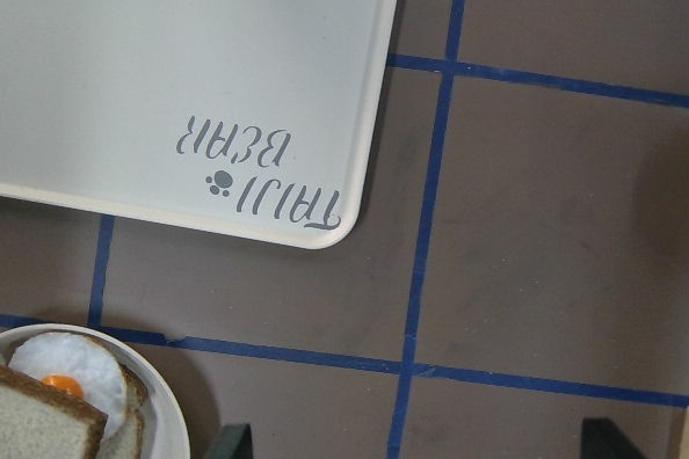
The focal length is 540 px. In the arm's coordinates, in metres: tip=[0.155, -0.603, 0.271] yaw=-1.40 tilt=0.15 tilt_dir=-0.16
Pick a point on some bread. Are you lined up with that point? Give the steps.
Bread: at (50, 429)
Spot straight below the gripper: (374, 322)
Error right in the image ≈ -0.228 m
Error up in the image ≈ -0.061 m
Image right, in the arm's axes = (cos(yaw), sin(yaw)) = (cos(-1.40), sin(-1.40)) = (0.170, -0.985)
Image up, in the arm's axes = (-sin(yaw), cos(yaw)) = (0.985, 0.170)
Move = error right × image right + error up × image up = -0.228 × (0.170, -0.985) + (-0.061) × (0.985, 0.170) = (-0.099, 0.214) m
New position = tip + move = (0.155, -0.603) + (-0.099, 0.214) = (0.056, -0.389) m
Distance to move = √((-0.099)² + 0.214²) = 0.236 m
Lined up (within 0.02 m)? 0.236 ≥ 0.02, so no
